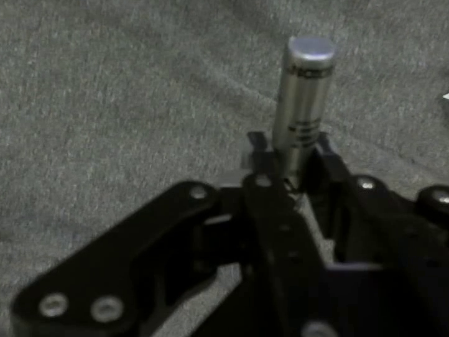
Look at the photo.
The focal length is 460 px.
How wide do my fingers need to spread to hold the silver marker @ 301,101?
15 millimetres
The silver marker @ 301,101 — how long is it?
47 millimetres
